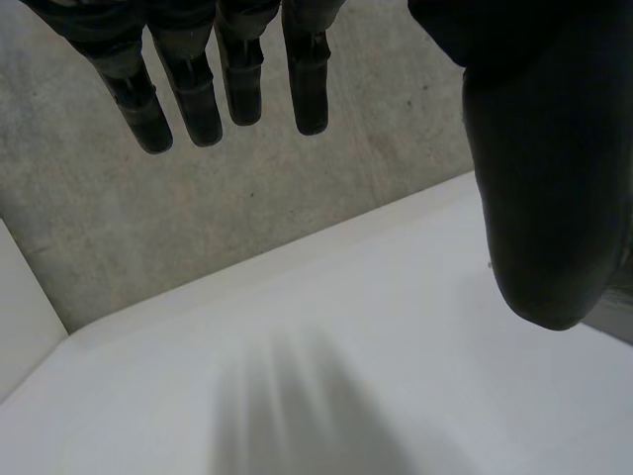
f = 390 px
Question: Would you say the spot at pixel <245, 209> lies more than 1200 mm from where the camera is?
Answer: no

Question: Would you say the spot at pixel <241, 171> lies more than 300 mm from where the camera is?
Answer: yes

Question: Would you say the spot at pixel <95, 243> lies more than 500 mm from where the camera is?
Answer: yes

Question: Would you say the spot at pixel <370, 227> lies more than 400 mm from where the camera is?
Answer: yes

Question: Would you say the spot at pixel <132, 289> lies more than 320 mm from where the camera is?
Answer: yes

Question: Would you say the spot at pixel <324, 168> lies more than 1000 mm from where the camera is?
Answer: no

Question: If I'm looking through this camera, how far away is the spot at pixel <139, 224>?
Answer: 622 mm

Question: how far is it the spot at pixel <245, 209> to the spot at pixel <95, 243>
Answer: 244 mm

